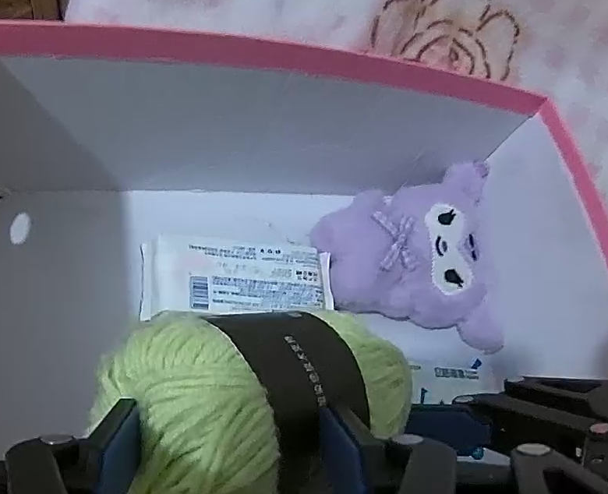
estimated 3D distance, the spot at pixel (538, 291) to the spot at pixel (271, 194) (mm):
157
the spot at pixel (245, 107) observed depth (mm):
250
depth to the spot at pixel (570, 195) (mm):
283
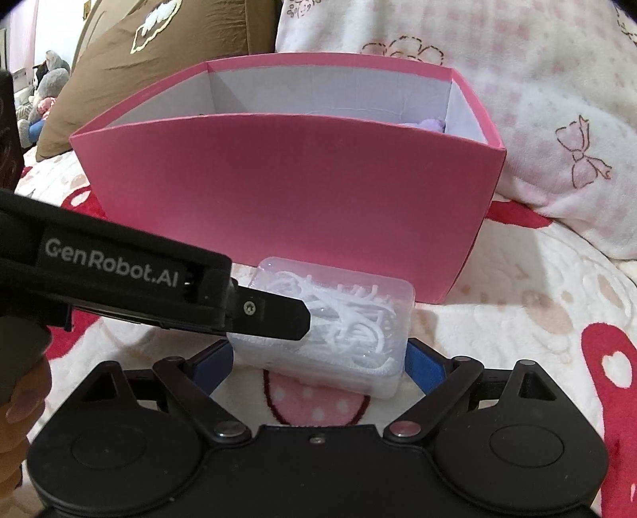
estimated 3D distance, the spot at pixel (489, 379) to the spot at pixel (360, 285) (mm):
89
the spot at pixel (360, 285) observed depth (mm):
159
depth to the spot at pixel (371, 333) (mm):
140
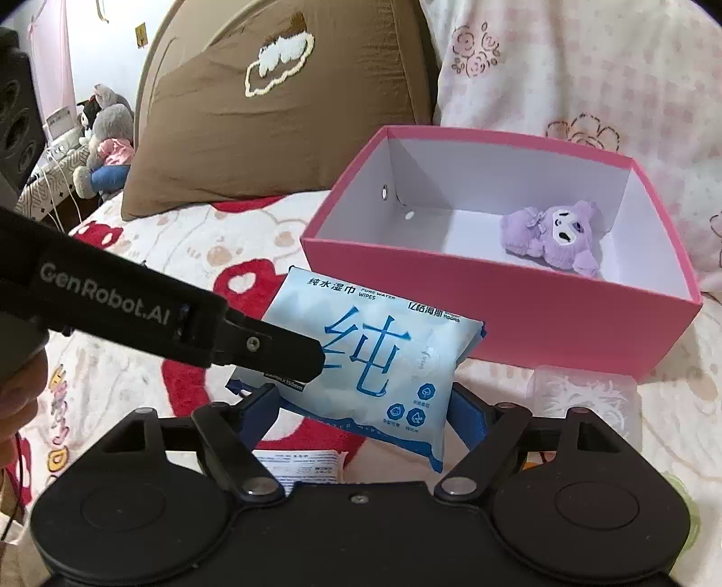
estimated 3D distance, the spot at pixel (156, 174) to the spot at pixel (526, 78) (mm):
614
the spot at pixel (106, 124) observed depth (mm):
780
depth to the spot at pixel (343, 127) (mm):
395
